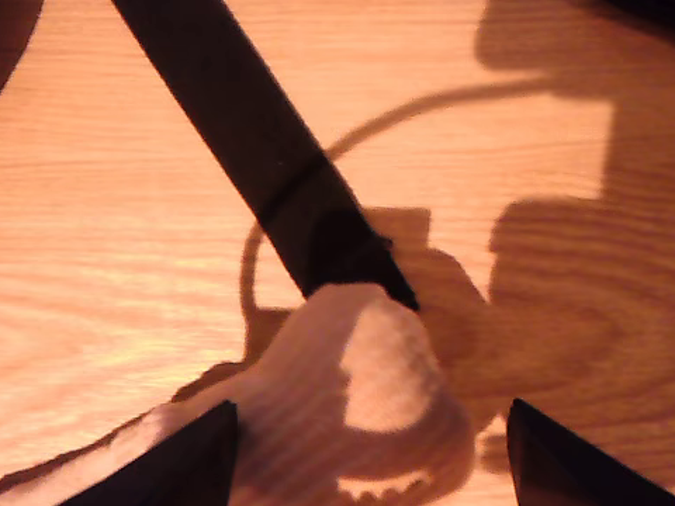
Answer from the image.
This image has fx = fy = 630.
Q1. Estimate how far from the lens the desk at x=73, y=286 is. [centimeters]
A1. 18.7

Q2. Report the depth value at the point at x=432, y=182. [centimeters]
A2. 17.4

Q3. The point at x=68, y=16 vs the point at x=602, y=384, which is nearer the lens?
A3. point at x=602, y=384

